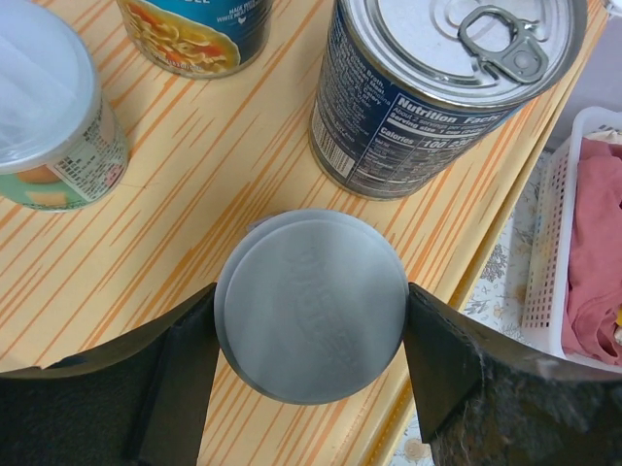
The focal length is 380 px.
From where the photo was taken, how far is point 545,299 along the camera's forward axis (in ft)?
1.578

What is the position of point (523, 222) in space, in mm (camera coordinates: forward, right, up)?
(567, 313, 22)

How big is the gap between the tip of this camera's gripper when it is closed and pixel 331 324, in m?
0.030

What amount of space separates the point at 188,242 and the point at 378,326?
122mm

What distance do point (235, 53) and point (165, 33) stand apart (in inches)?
1.46

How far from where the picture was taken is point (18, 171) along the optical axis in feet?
0.435

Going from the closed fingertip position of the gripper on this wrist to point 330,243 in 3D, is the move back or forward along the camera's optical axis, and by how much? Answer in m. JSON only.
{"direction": "back", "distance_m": 0.023}

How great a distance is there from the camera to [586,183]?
459 millimetres

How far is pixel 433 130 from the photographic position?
0.434 feet

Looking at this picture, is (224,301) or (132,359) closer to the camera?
(132,359)

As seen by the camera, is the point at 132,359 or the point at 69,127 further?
the point at 69,127

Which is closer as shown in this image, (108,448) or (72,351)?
(108,448)

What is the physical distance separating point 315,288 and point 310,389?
3.2 cm

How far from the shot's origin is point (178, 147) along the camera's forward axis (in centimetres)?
21.1

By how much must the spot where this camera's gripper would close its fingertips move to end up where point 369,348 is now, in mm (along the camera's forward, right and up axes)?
(-27, 19, -17)

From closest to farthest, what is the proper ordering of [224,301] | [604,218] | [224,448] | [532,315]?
[224,301] → [224,448] → [604,218] → [532,315]

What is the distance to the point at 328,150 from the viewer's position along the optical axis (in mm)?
197

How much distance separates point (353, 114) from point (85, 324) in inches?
6.29

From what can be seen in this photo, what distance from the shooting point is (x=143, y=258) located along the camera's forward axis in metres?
0.197

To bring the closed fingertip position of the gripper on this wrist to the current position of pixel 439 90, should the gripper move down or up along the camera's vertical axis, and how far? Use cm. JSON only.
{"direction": "up", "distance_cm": 6.4}

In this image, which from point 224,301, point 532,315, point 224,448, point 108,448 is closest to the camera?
point 108,448

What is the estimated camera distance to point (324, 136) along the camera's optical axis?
191mm

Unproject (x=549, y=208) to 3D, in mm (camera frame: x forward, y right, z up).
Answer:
(522, 326, 41)

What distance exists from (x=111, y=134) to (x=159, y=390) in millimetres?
136

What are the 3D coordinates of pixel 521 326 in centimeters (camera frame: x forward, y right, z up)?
(53.4, 29.3, -12.6)

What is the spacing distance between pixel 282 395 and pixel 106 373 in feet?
0.233

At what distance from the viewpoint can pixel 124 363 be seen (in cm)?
6.7
